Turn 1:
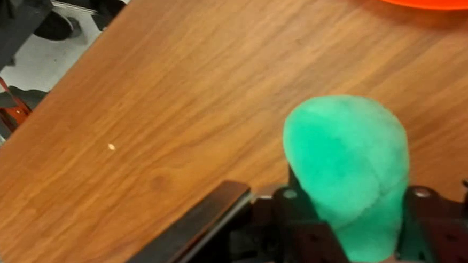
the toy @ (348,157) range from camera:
0.13 m
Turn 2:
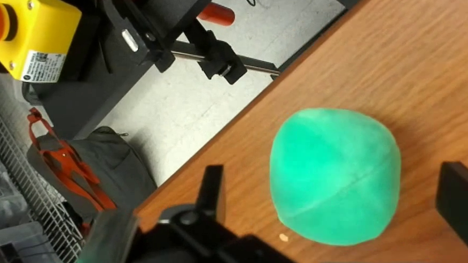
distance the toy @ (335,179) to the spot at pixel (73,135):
0.30 m
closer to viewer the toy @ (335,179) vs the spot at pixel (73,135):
The toy @ (335,179)
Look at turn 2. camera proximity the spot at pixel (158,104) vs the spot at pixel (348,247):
The spot at pixel (348,247)
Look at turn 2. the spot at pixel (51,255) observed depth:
1.26 m
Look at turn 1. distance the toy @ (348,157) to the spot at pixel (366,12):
0.11 m
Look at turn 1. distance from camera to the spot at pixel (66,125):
0.33 m
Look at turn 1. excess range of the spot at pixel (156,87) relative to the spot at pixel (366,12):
0.07 m
